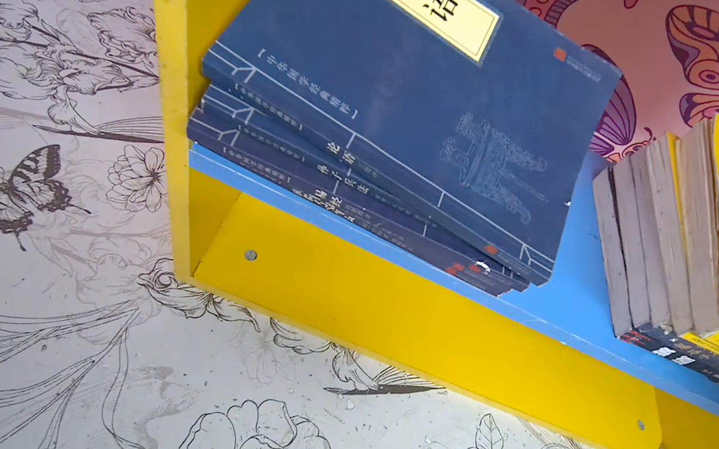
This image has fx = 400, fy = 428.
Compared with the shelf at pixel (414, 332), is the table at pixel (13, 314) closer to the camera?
yes

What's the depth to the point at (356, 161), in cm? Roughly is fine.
19 cm

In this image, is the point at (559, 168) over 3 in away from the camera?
yes

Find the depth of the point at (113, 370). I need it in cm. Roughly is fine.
28 cm

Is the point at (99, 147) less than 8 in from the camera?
no

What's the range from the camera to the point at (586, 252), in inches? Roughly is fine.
11 in

